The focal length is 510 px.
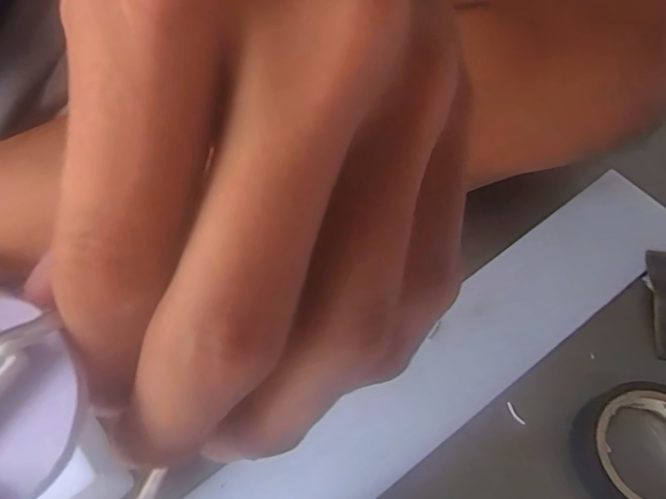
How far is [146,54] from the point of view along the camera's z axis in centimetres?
5.9

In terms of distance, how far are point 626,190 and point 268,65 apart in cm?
27.6

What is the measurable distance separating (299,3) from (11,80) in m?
0.302

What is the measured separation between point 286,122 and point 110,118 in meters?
0.022

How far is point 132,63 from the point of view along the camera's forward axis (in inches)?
2.33

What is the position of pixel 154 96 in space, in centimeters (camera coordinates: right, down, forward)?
(-2.2, -1.9, 6.1)

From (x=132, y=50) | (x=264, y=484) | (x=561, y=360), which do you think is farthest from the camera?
(x=561, y=360)

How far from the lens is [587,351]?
0.812 ft

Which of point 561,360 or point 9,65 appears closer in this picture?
point 561,360

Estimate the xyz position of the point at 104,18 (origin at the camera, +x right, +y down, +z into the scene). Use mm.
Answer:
(-27, -27, 58)

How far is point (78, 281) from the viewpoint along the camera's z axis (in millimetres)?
68

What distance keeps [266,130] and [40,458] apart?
2.16 inches

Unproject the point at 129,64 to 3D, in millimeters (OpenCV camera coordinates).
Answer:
(-24, -22, 59)

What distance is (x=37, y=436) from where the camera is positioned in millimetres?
71

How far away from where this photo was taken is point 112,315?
0.234ft

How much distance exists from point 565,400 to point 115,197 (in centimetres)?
22.9

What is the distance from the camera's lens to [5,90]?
0.293 meters

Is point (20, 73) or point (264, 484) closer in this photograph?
point (264, 484)

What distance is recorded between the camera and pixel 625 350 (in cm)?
24.9

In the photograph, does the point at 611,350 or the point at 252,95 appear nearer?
the point at 252,95

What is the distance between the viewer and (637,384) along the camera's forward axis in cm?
22.5

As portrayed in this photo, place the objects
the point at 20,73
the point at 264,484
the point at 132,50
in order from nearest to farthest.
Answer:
the point at 132,50
the point at 264,484
the point at 20,73

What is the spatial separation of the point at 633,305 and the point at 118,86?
266 mm
